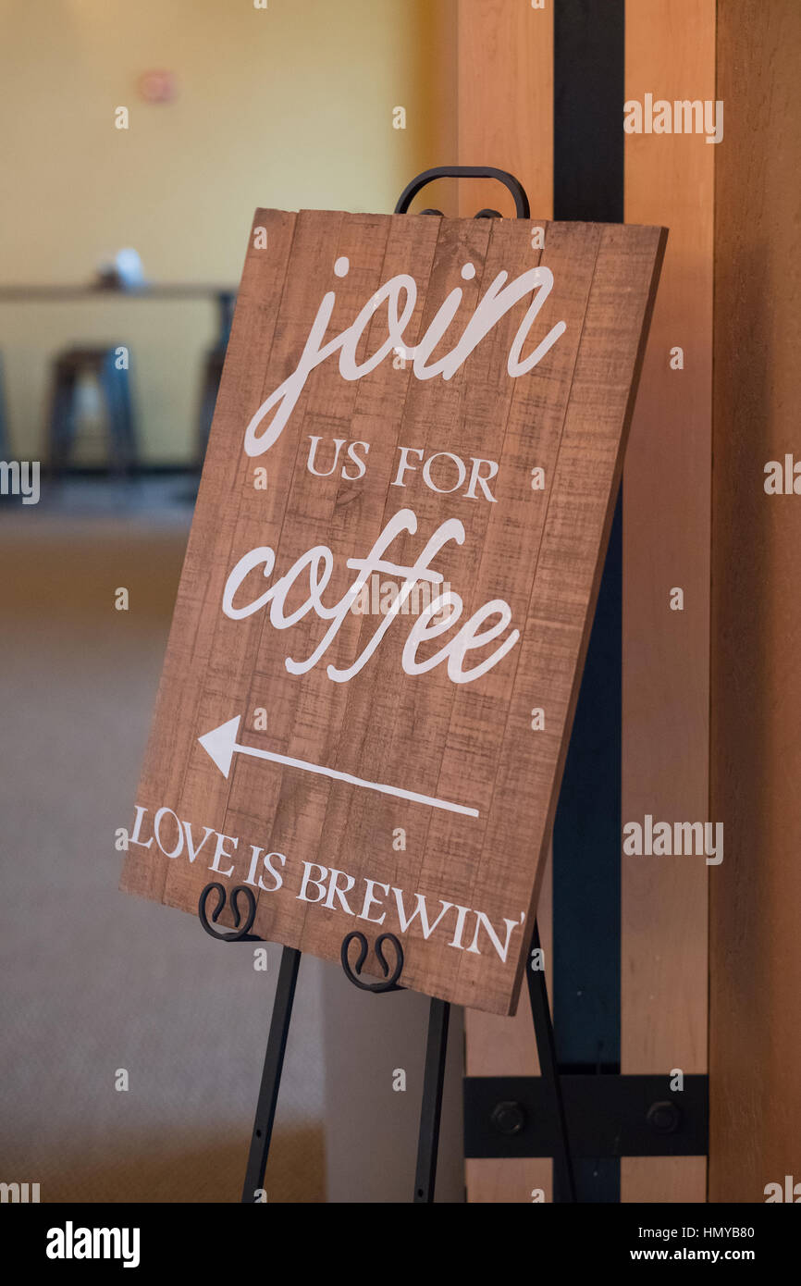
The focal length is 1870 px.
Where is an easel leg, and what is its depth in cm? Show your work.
Pixel: (549, 1072)
Endpoints: (534, 923), (567, 1199)
Span in pixels = sqrt((567 - 534)**2 + (1199 - 923)**2) = 278 px
Physical span ~ 26.9 cm
Distance from the camera = focal length * physical span / span in pixels = 1870 * 26.9 / 278 = 180.9 cm
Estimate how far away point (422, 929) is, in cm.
170.2
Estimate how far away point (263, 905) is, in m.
1.78
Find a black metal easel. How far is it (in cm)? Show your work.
Pixel: (383, 938)
Endpoints: (414, 1200), (445, 166)
Span in pixels = sqrt((445 - 414)**2 + (1200 - 166)**2) = 1034 px
Physical span ~ 100.4 cm
Distance from the camera = focal length * physical span / span in pixels = 1870 * 100.4 / 1034 = 181.6 cm
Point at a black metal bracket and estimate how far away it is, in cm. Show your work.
Pixel: (587, 1117)
Endpoints: (464, 1117), (706, 1117)
Span in pixels = 706 - 464 = 242 px
Physical span ~ 27.5 cm
Distance from the camera = focal length * physical span / span in pixels = 1870 * 27.5 / 242 = 212.5 cm
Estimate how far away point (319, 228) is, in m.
1.83
